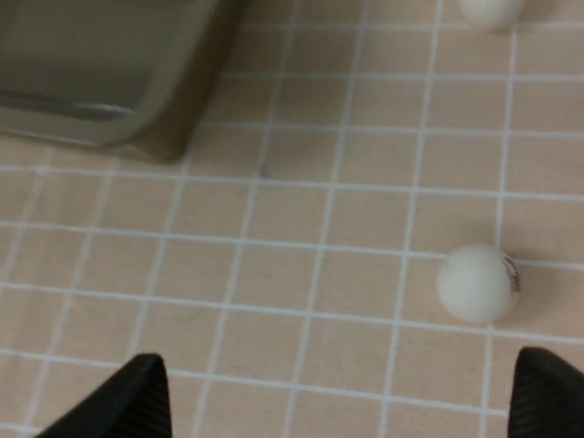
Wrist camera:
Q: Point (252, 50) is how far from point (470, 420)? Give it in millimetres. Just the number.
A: 266
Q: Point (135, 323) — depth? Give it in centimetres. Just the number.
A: 36.4
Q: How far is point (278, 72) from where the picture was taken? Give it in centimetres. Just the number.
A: 41.5
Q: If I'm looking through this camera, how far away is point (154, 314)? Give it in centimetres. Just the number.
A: 36.4
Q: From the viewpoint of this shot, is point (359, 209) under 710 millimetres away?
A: yes
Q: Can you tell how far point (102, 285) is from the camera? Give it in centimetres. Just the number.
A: 37.8
